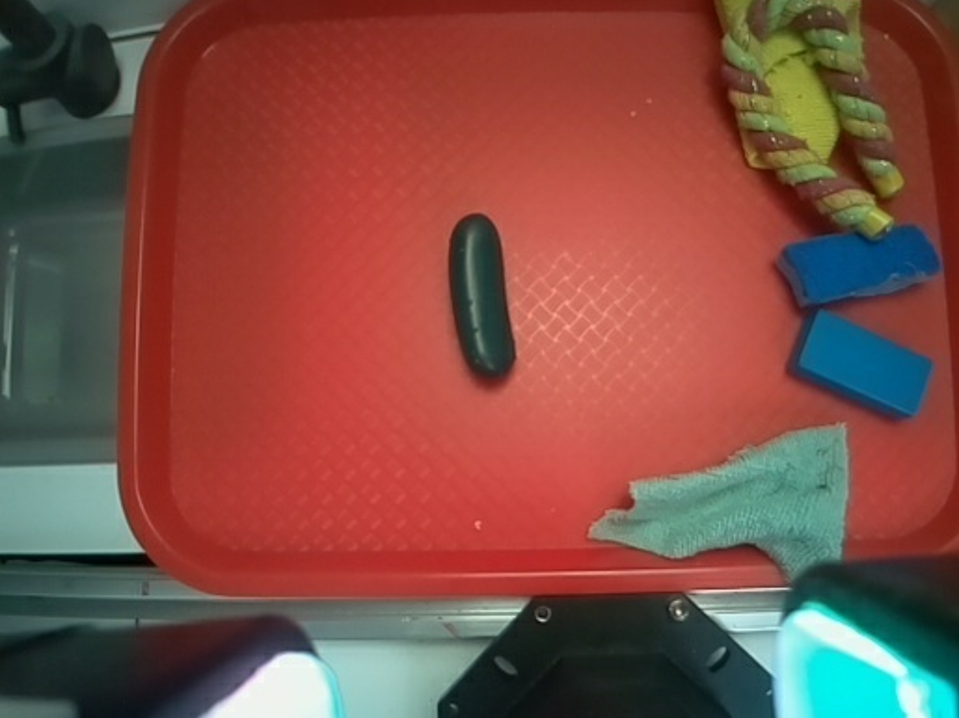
Figure out the length of the dark green cucumber-shaped toy at pixel (481, 294). Roughly is fine. Spell it out.

seventy-one millimetres

What's the dark green cucumber-shaped toy at pixel (481, 294)'s width? Roughly is fine. Spell it out.

twenty-three millimetres

What's the straight distance from the red plastic tray at pixel (274, 467) over to the dark green cucumber-shaped toy at pixel (481, 294)? Roughly is fine. Spell it out.

one hundred twenty-four millimetres

